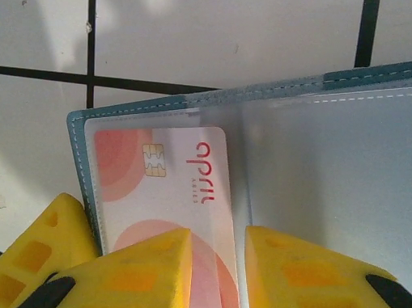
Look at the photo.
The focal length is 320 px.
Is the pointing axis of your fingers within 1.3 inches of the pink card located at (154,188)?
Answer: Yep
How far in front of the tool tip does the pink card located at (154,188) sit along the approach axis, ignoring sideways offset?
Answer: 2.4 centimeters
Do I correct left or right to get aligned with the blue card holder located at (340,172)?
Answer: Right
